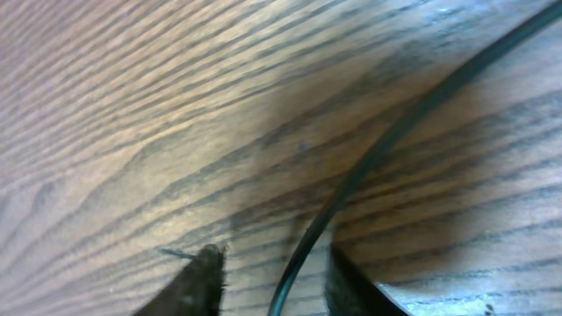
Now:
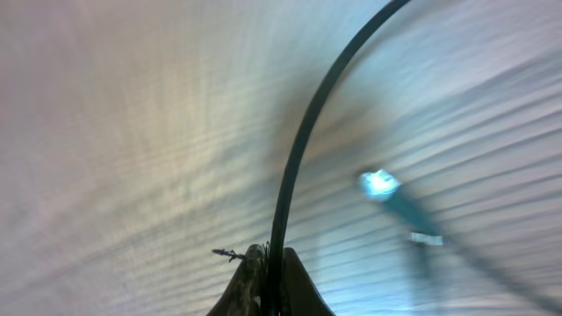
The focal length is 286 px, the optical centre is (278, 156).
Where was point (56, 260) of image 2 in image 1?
[94, 253]
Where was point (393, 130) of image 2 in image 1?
out of view
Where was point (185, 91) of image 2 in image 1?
out of view
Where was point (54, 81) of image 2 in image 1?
out of view
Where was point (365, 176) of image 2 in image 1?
out of view
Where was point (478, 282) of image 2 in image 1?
out of view
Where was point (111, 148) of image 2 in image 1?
[162, 70]
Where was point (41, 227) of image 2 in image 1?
[72, 205]
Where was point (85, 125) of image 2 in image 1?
[119, 34]
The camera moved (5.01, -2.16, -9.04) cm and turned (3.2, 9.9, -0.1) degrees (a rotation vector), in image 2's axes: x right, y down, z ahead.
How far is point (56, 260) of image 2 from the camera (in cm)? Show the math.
In image 1: (94, 253)
Lens distortion: small
Corrected for the turn = (94, 253) rotated by (-3.2, -9.9, 0.1) degrees = (9, 287)
Shift in x = 9 - 56 = -47 px
Pixels from centre = 9 - 278 = -269 px
Depth = (focal length * move right - pixels from centre * move ahead) / shift = (286 * 5.01 - (-269) * (-9.04)) / (-47) = (1432.86 - 2431.76) / (-47) = -998.9 / (-47) = 21.3 cm
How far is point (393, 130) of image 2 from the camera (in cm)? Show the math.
In image 1: out of view, so can't triangulate
Depth ≈ 15.3 cm
